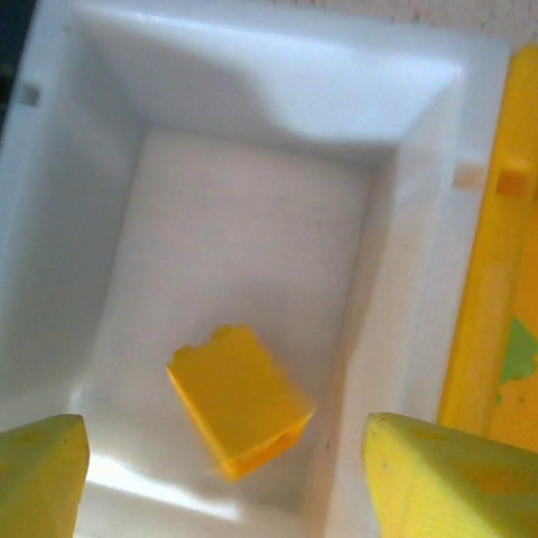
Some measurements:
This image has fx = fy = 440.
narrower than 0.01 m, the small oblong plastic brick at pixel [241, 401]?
no

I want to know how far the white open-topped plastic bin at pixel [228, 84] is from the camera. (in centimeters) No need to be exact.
14 cm

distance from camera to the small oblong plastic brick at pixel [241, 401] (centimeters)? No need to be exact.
14 cm

